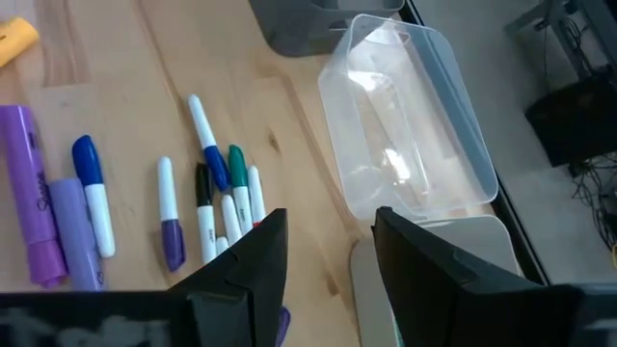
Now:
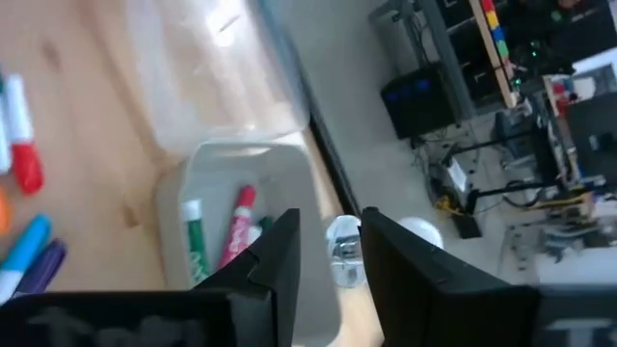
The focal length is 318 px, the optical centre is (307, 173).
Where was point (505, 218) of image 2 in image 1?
out of view
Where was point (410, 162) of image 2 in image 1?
[569, 193]
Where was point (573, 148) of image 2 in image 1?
out of view
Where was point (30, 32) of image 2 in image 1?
[260, 126]
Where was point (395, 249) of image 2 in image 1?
on the gripper
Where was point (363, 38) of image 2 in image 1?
[501, 54]
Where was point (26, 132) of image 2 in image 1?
[263, 214]
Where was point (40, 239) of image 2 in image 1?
hidden
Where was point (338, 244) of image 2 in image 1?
hidden
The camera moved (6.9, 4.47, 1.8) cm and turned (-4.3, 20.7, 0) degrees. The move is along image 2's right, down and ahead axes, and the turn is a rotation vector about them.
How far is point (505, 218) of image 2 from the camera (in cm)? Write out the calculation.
Match in image 1: out of view, so can't triangulate
Depth ~ 393.5 cm
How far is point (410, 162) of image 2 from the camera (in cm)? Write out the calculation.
Match in image 1: (569, 193)
Lens distortion: small
Without the rotation = (569, 193) rotated by (4.3, -20.7, 0) degrees = (415, 167)
Parallax in x = 415 - 410 = 5 px, too small to triangulate
Depth ~ 267.4 cm
